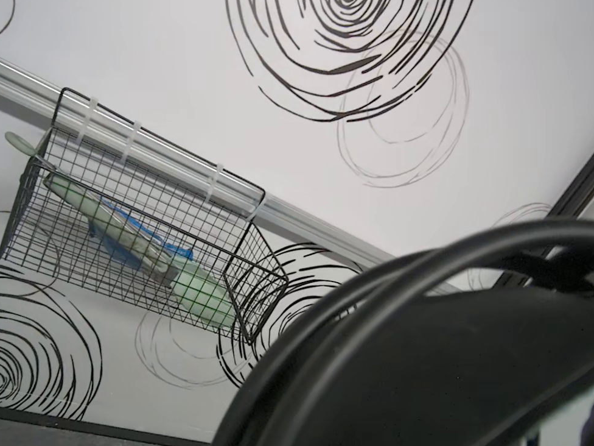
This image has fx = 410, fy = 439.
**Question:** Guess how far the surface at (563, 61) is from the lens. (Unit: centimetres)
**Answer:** Roughly 69.5 centimeters.

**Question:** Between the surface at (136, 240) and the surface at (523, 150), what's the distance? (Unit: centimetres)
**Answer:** Roughly 63.5 centimeters.

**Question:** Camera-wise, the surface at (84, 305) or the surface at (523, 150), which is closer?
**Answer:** The surface at (84, 305).

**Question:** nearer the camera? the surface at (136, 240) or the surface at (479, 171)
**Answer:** The surface at (136, 240).

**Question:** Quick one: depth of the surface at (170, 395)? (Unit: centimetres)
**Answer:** Roughly 64.8 centimeters.

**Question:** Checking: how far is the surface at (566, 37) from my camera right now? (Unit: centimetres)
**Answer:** Roughly 67.9 centimeters.

